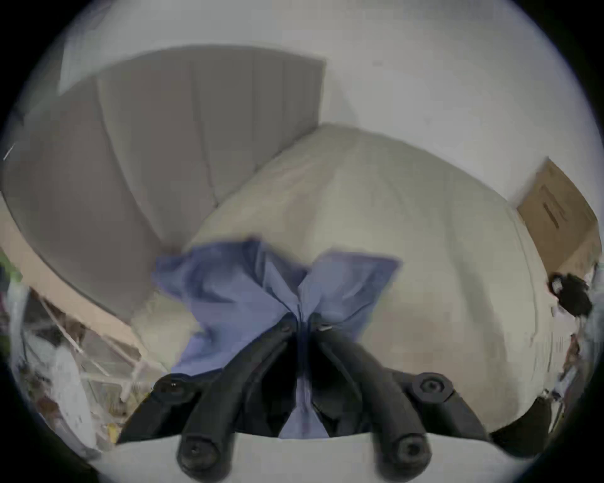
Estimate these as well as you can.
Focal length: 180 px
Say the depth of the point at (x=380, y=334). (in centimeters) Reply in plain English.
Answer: Somewhere near 23.8 centimeters.
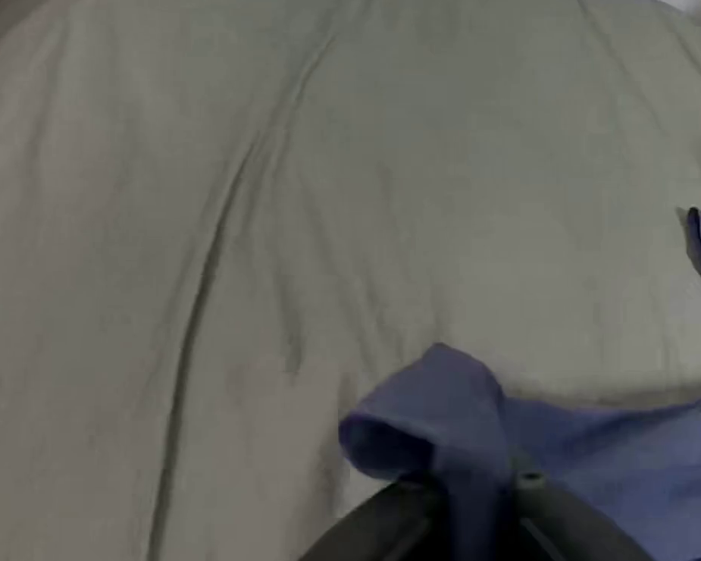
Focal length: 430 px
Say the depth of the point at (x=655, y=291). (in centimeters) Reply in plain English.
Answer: Somewhere near 22.8 centimeters.
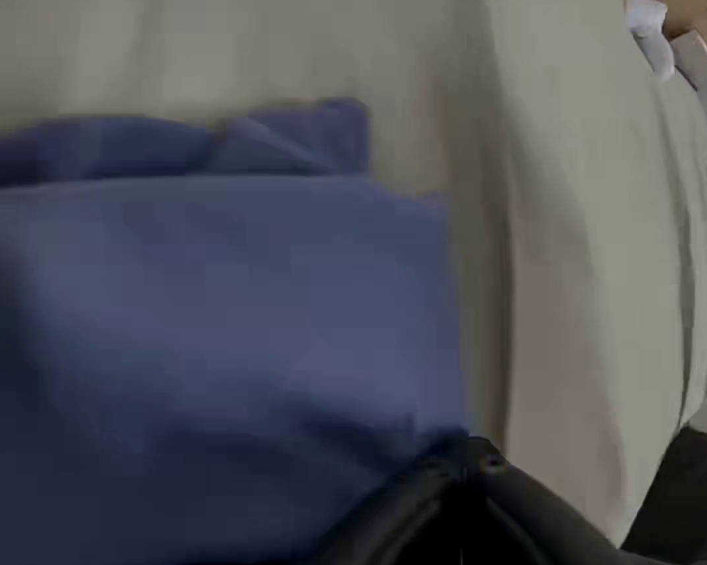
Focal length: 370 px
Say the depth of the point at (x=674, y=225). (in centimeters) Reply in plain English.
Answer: Somewhere near 20.2 centimeters.
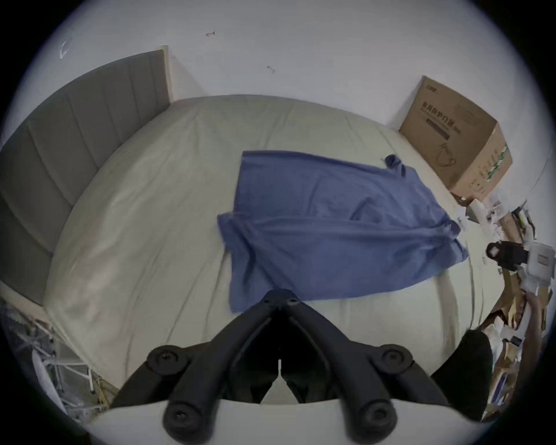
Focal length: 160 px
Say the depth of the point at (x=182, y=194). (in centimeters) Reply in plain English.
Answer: Somewhere near 28.6 centimeters.
